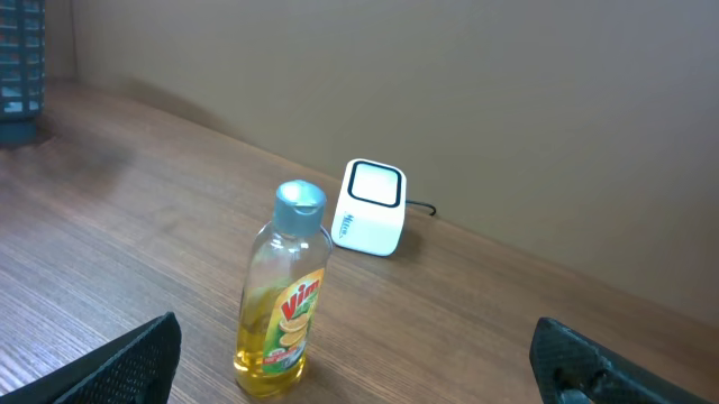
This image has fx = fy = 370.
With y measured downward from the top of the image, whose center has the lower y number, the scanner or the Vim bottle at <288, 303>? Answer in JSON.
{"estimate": "the scanner"}

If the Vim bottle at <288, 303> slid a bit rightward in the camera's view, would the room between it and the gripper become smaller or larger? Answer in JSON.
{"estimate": "smaller"}

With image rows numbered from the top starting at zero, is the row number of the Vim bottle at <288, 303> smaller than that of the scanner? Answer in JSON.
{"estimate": "no"}

